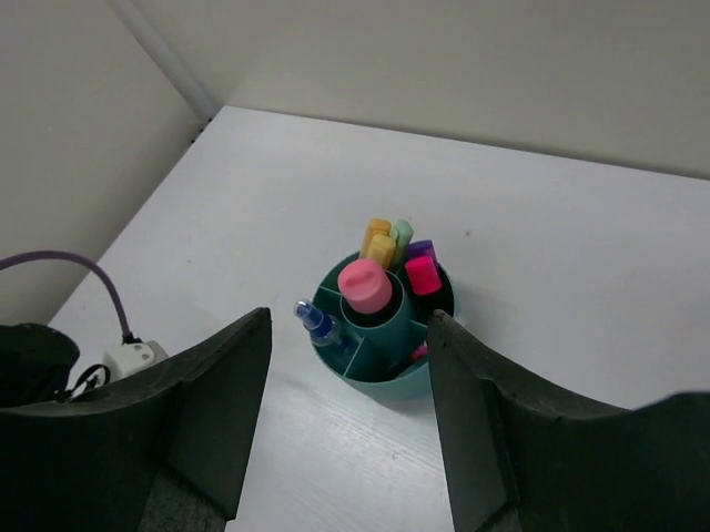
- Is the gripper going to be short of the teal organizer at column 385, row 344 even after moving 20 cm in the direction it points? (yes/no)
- no
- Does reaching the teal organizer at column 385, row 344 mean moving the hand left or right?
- right
